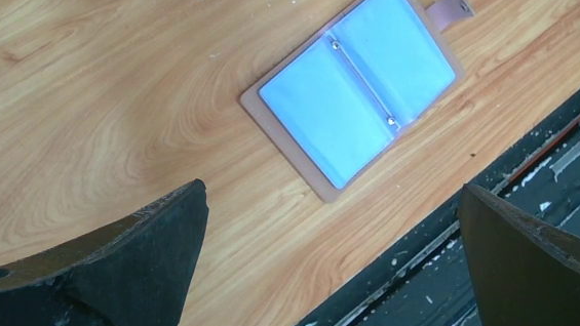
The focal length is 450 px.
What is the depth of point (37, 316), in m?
0.063
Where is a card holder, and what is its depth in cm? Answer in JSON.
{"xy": [339, 99], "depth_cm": 32.6}
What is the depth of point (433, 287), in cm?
37.9
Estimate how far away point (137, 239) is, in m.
0.095
